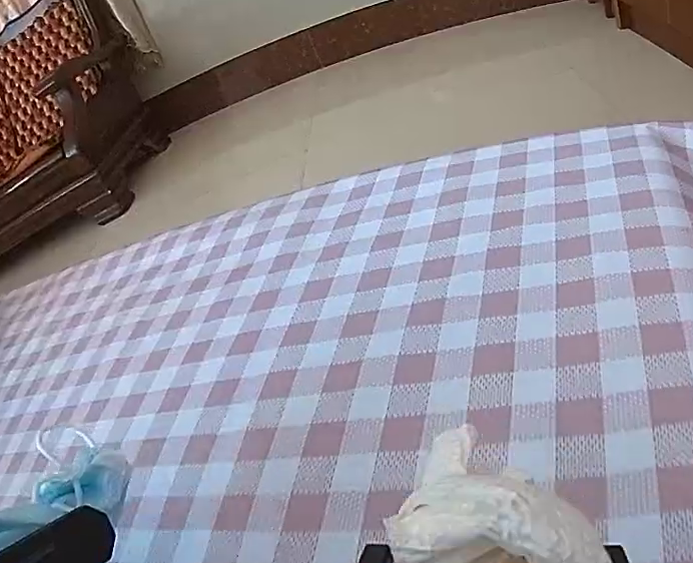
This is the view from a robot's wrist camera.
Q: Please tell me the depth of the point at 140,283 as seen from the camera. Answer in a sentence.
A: The camera is 1.3 ft from the point at 140,283.
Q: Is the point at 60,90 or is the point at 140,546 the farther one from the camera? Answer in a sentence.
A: The point at 60,90 is deeper.
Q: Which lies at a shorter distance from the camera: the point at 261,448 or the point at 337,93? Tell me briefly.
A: the point at 261,448
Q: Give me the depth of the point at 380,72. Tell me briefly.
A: Maybe 7.1 ft.
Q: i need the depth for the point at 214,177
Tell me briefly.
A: Depth: 6.4 ft.
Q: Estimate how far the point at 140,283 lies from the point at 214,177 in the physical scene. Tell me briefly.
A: Looks like 5.3 ft.
